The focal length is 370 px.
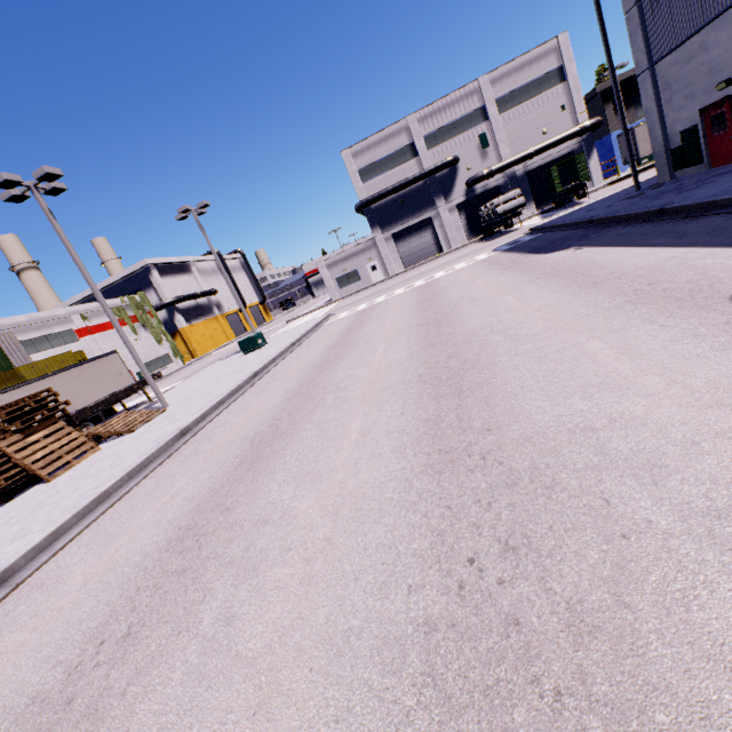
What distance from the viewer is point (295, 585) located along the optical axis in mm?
3281

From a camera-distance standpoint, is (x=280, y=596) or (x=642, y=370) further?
(x=642, y=370)

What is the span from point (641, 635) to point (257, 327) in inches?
2942

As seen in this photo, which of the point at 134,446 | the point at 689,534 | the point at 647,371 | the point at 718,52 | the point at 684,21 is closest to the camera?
the point at 689,534

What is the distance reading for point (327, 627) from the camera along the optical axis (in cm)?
274

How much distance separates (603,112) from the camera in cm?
4603

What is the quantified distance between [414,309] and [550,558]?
1292 cm

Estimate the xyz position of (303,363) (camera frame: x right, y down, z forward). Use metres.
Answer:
(-2.37, -0.11, 13.92)

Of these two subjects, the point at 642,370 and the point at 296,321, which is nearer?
the point at 642,370

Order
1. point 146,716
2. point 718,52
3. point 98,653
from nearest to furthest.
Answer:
point 146,716
point 98,653
point 718,52

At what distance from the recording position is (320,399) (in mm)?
8398

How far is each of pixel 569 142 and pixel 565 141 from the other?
156 cm

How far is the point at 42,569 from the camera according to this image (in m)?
5.96

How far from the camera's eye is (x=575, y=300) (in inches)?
294

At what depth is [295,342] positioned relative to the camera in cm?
2022

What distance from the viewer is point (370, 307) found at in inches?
904

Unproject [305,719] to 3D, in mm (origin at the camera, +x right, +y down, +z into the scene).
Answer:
(-362, 2133, 2205)

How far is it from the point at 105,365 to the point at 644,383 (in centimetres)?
2802

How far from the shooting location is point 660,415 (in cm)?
336

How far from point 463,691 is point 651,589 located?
1.21 metres

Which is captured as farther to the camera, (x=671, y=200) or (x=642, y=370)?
(x=671, y=200)

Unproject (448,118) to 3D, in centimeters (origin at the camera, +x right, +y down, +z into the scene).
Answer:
(899, -2685, 3969)

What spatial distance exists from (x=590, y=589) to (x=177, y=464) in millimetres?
8312
